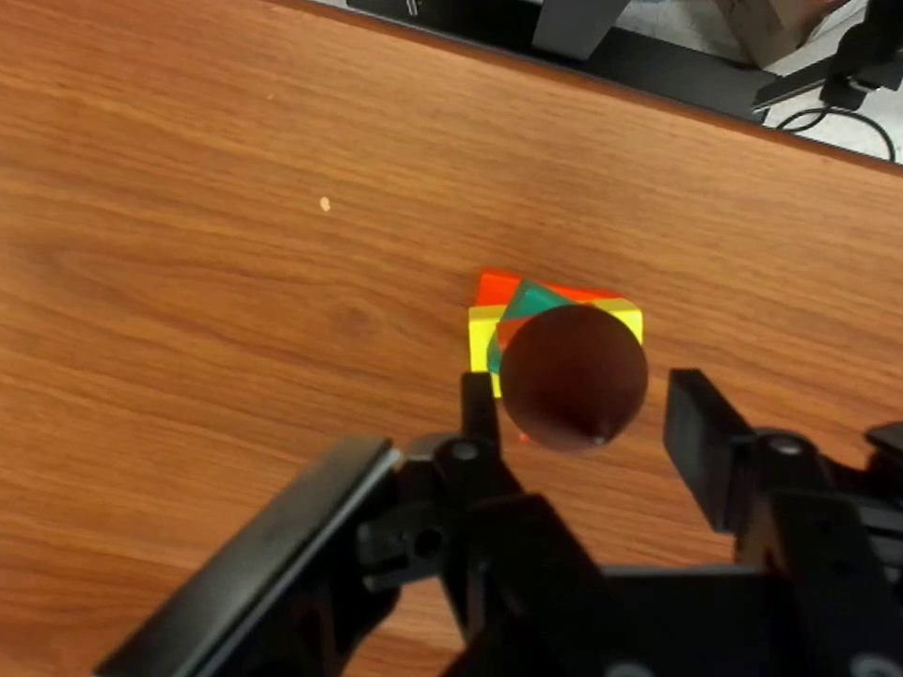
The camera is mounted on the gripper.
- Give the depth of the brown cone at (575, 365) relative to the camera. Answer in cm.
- The camera is 16.9 cm from the brown cone at (575, 365).
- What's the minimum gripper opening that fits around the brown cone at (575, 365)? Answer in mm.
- Maybe 37 mm.
